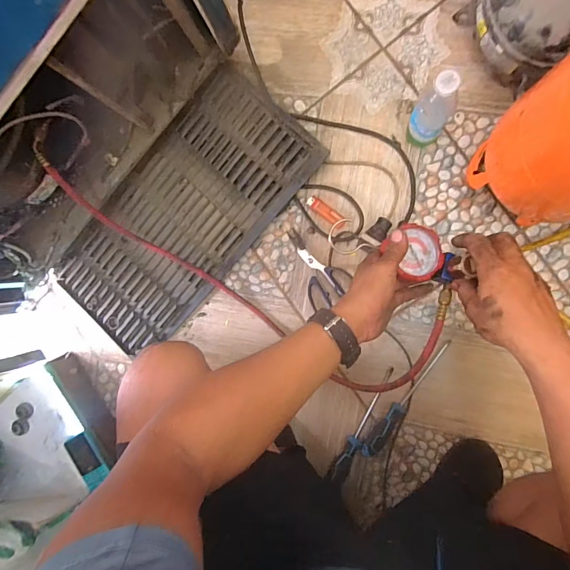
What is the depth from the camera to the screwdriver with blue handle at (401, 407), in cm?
67.6
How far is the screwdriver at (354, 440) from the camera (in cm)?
68.0
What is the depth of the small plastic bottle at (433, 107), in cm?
57.4
